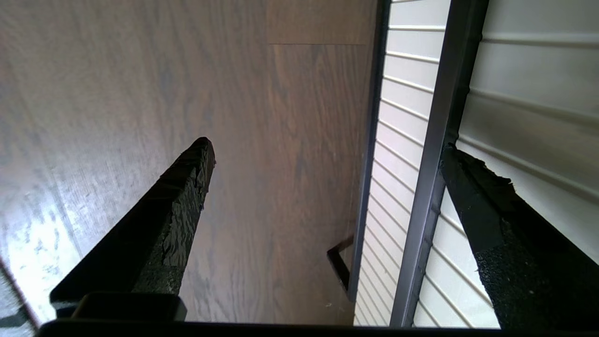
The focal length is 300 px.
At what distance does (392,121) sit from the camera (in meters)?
0.273

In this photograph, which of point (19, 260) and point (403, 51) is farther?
point (19, 260)

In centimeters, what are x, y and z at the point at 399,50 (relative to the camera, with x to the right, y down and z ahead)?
(8.3, -10.1, 25.2)

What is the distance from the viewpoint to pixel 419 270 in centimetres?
24.1

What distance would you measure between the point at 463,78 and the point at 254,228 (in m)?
0.349

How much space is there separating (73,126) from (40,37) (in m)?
0.089

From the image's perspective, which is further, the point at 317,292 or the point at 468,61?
the point at 317,292

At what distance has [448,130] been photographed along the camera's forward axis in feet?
0.611

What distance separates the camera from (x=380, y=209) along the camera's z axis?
1.012 ft

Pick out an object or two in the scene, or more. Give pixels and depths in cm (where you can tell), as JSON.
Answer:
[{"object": "wood floor", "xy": [140, 69], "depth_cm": 32.2}, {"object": "handle strip", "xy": [430, 187]}]

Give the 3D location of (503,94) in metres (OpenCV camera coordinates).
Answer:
(0.102, -0.038, 0.151)

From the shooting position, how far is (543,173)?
0.441 ft

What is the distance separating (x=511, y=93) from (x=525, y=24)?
0.102ft

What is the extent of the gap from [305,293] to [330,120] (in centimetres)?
31.5

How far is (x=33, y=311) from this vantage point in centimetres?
40.0

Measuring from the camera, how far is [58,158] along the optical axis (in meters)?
0.335

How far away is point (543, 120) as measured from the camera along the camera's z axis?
132 mm

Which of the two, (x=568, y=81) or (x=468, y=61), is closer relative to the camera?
(x=568, y=81)
